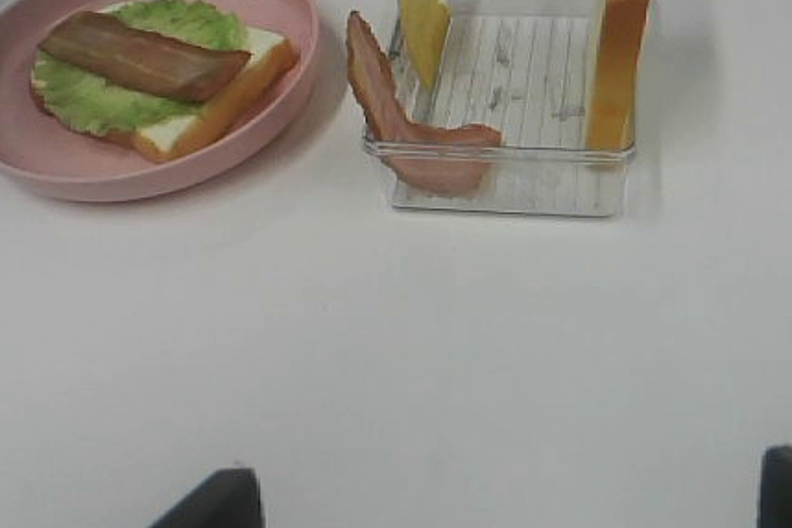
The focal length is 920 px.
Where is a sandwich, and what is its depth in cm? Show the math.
Position in the image: (154, 76)
Endpoints: (50, 32), (250, 108)
Size in the image = √((250 - 50)² + (108 - 32)²) = 214 px
Actual size ≈ 12.5 cm
Depth = focal length × actual size / size in the image = 920 × 12.5 / 214 = 53.7 cm
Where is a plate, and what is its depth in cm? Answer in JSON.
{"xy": [23, 141], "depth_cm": 51.5}
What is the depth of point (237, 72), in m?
0.502
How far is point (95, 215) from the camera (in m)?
0.488
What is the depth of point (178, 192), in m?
0.496
